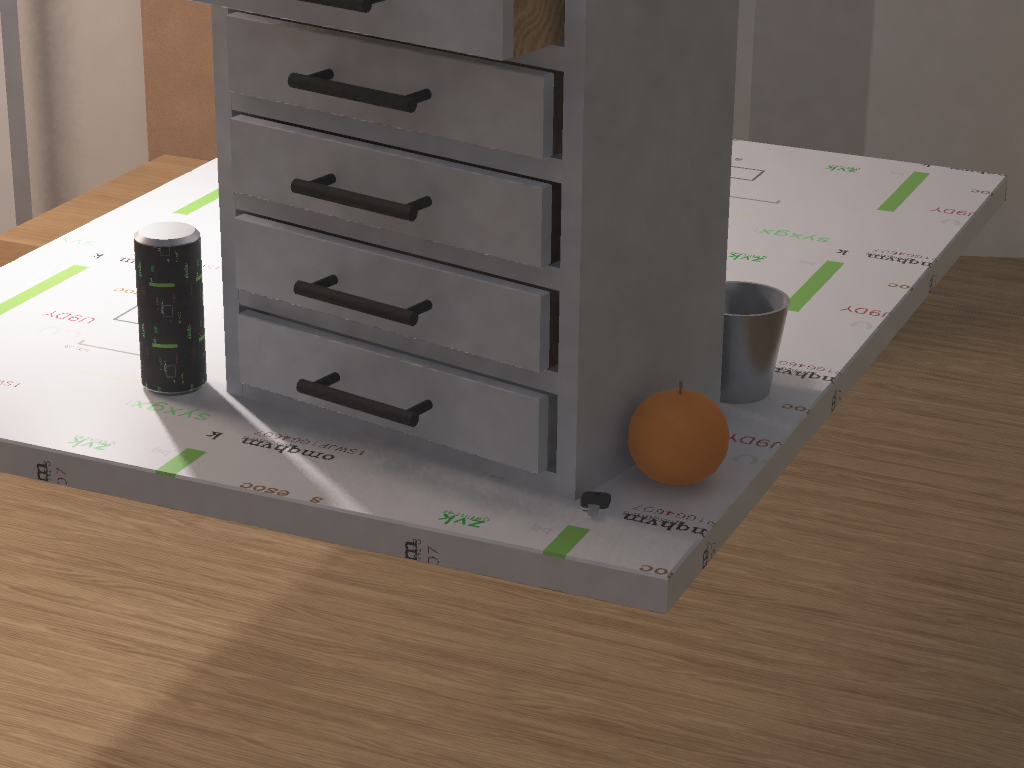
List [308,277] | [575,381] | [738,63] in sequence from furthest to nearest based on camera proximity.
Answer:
1. [738,63]
2. [308,277]
3. [575,381]

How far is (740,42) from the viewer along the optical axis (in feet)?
11.662

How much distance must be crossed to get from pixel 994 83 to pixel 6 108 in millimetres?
1736

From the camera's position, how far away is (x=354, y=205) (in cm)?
167.5

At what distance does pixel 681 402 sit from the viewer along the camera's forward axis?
169.8 centimetres

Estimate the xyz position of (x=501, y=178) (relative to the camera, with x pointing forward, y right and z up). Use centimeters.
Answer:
(163.3, -0.7, 14.5)

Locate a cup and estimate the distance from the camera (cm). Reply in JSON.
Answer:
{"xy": [751, 340], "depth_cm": 184.1}

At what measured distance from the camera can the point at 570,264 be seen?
5.359 ft

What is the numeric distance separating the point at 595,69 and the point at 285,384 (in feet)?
1.309

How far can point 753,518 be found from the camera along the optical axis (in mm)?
3158

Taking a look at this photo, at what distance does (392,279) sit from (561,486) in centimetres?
19.9

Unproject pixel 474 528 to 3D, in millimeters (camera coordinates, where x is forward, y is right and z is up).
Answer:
(1654, -27, -103)

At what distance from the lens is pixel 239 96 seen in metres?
1.774

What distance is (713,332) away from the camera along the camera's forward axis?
1.812m

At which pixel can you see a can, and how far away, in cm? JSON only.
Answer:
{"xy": [170, 308], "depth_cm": 184.2}

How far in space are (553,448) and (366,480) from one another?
0.468 feet

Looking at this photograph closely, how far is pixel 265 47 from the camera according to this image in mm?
1726

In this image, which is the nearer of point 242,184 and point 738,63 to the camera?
point 242,184
